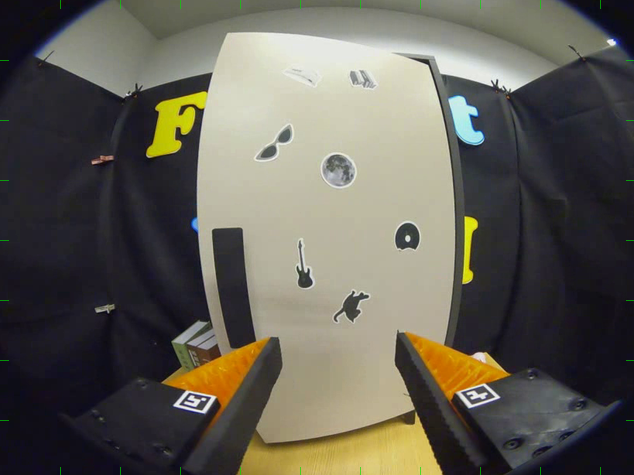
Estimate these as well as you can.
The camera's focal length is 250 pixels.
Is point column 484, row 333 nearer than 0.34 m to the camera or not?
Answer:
no
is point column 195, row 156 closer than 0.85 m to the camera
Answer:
yes
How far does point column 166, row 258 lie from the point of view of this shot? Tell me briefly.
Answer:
0.655 m, roughly.
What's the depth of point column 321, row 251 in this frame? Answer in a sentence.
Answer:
I'd estimate 0.253 m.
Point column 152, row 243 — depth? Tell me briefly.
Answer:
Depth: 0.646 m.
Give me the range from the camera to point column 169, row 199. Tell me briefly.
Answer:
Estimated at 0.657 m.
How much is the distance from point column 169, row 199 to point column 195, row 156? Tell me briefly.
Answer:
Best guess: 0.163 m.
